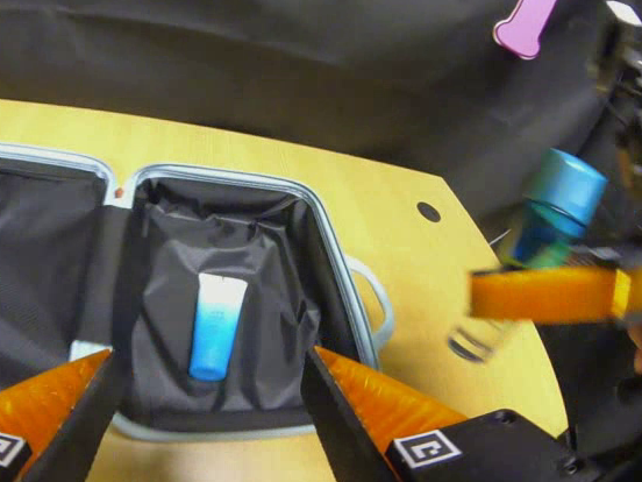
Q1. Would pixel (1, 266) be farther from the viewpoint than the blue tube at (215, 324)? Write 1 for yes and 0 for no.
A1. 0

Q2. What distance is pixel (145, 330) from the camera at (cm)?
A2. About 28.7 cm.

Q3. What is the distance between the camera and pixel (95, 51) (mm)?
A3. About 381 mm.

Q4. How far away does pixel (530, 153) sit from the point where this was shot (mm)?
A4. About 746 mm.

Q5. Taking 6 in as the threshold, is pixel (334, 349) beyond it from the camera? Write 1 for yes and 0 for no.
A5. 1

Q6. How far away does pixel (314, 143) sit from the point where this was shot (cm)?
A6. About 63.9 cm.

